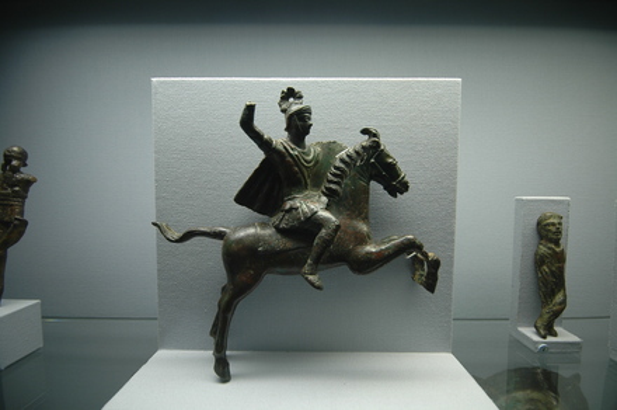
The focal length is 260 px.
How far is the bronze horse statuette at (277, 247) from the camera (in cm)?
22.8
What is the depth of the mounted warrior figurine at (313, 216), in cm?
22.8
